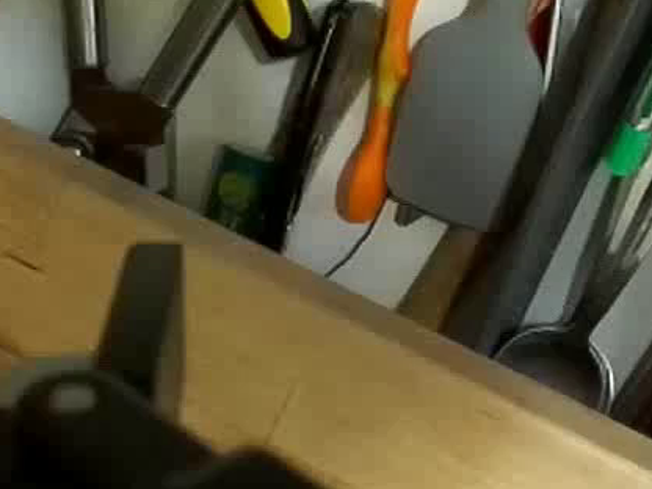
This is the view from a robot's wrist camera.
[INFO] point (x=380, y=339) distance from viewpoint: 33.0cm
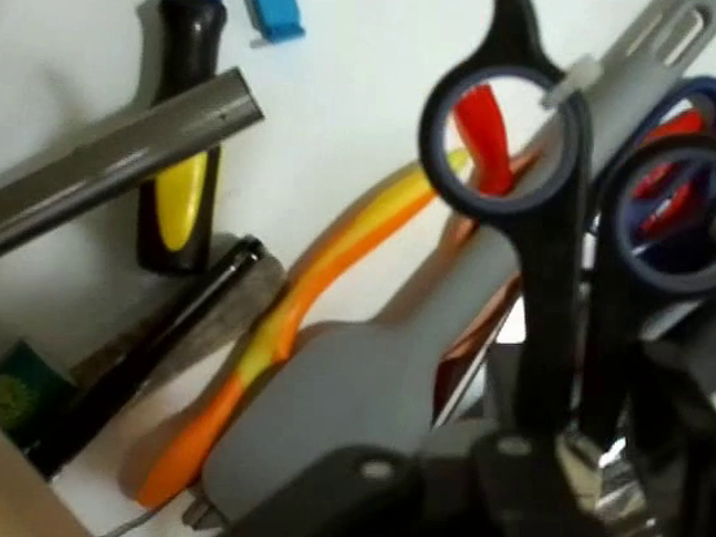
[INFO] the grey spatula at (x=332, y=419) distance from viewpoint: 33.1cm
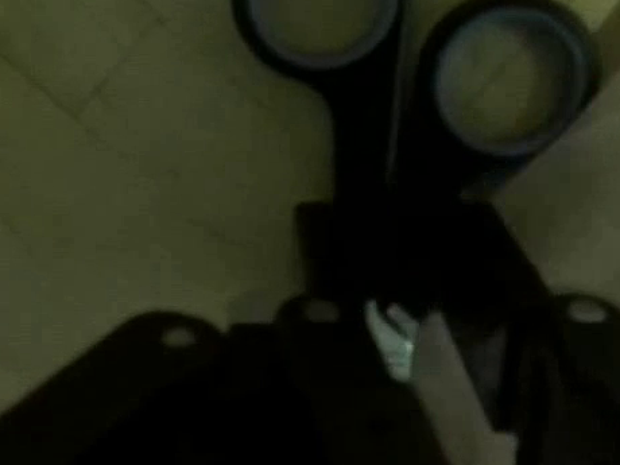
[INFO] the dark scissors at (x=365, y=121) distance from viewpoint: 16.4cm
